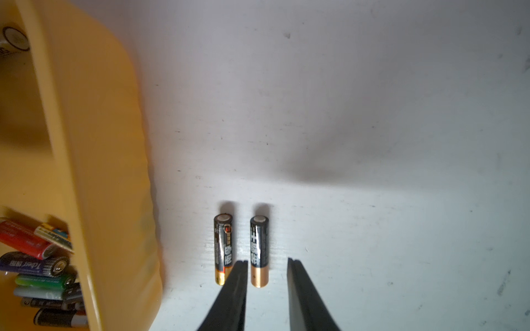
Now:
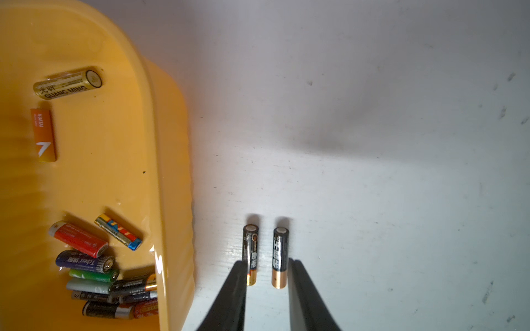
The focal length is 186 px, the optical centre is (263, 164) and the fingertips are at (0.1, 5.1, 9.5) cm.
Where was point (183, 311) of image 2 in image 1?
[146, 316]
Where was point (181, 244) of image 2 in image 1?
[131, 243]
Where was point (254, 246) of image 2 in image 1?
[227, 239]
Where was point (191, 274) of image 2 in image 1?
[154, 275]
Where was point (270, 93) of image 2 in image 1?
[238, 50]
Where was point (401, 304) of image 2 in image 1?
[403, 300]
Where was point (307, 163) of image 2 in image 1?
[287, 137]
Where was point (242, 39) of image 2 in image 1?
out of view
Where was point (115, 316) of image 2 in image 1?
[71, 325]
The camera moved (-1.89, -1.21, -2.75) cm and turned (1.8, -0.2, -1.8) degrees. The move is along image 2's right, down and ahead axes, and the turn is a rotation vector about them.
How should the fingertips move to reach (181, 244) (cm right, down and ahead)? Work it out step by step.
In image 1: (131, 243)
Lens distortion: small
Corrected for the turn = (131, 243) rotated by (-1.8, 0.2, 1.8) degrees = (128, 246)
Disparity in x = 128 - 181 = -53 px
Pixels from centre = 128 - 263 = -135 px
Depth = (focal length * move right - pixels from centre * move ahead) / disparity = (186 * (-1.89) - (-135) * (-2.75)) / (-53) = (-351.54 - 371.25) / (-53) = -722.79 / (-53) = 13.6 cm
Right of the camera ≈ -6.0 cm
Down from the camera ≈ 5.5 cm
From the fingertips = (right, down, depth) - fingertips = (-6.0, 5.5, 13.6) - (0.1, 5.1, 9.5) = (-6.1, 0.4, 4.1) cm
If I closed now, would that point be between the fingertips? no
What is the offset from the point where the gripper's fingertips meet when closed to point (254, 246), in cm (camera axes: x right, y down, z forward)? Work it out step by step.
In image 1: (227, 239)
Lens distortion: small
Corrected for the turn = (227, 239) rotated by (-1.8, 0.2, 1.8) degrees = (225, 245)
Disparity in x = 225 - 254 = -29 px
Pixels from centre = 225 - 263 = -38 px
Depth = (focal length * move right - pixels from centre * move ahead) / disparity = (186 * (-1.89) - (-38) * (-2.75)) / (-29) = (-351.54 - 104.5) / (-29) = -456.04 / (-29) = 15.7 cm
Right of the camera ≈ -0.8 cm
Down from the camera ≈ 6.5 cm
From the fingertips = (right, down, depth) - fingertips = (-0.8, 6.5, 15.7) - (0.1, 5.1, 9.5) = (-0.9, 1.4, 6.2) cm
If I closed now, would that point be between the fingertips? no
